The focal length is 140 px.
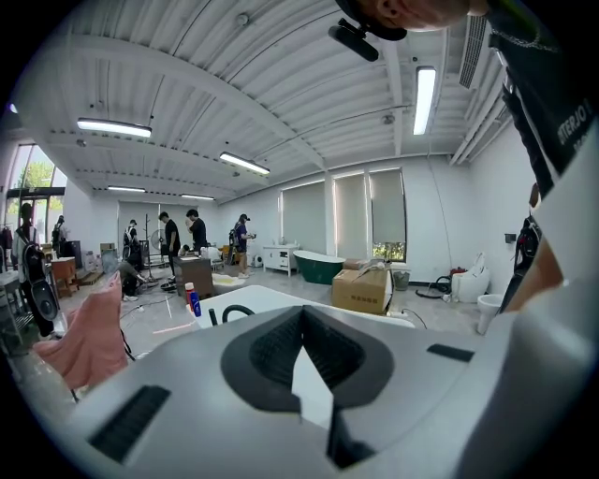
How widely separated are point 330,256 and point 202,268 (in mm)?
2690

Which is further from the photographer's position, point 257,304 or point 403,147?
point 403,147

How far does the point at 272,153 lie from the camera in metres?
2.794

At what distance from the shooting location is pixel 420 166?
223.9 centimetres

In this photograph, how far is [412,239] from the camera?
250.8 centimetres

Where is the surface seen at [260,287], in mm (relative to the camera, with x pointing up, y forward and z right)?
(-506, 1398, -404)

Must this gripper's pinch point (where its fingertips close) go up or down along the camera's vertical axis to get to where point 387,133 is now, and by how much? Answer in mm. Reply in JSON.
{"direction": "up", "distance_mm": 1969}

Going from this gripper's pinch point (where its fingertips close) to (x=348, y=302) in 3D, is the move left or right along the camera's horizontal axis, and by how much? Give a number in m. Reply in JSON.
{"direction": "right", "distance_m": 0.682}

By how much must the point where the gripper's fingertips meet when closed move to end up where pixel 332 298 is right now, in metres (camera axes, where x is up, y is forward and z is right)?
(-0.830, 1.852, 0.483)

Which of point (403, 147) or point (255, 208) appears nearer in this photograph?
point (403, 147)

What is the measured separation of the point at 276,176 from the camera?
4044 mm

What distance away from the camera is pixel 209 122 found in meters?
1.567

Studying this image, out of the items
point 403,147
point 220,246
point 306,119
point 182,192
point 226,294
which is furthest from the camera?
point 220,246

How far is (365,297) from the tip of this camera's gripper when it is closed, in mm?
1934

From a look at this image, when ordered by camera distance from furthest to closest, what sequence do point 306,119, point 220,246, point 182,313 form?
point 220,246 > point 306,119 > point 182,313

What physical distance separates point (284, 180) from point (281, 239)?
179.1cm

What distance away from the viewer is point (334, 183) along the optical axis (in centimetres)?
346.3

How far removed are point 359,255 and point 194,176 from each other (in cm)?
495.6

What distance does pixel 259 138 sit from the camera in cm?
222.8

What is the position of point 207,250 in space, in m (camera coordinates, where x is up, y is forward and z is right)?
(-0.183, 2.096, -1.530)

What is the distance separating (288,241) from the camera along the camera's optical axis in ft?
14.097

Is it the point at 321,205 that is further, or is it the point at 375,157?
the point at 321,205

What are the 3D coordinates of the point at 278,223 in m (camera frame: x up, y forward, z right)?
(0.510, 4.374, -0.661)

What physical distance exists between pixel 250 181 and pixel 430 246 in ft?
16.722

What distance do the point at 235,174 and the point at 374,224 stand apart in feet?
11.312

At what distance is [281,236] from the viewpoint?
4.377 m

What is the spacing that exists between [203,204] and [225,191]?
3.422ft
